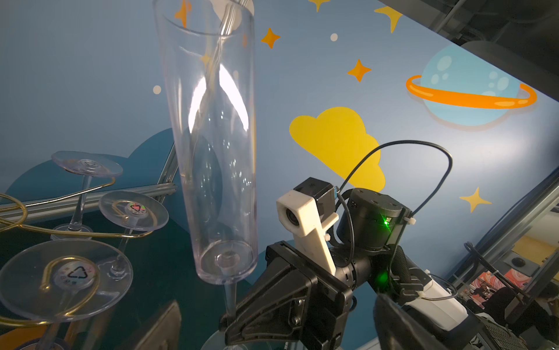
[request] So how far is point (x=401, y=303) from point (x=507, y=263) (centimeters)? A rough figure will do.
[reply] ~53 centimeters
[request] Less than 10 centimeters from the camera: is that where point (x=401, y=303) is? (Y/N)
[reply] N
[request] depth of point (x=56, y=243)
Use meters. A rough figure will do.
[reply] Point (x=56, y=243) sits about 0.16 meters away.
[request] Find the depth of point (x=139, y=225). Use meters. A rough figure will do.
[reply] It's roughly 0.21 meters from the lens.
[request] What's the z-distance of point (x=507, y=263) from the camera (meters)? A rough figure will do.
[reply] Around 0.52 meters.
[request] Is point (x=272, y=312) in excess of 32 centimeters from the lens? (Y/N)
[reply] N
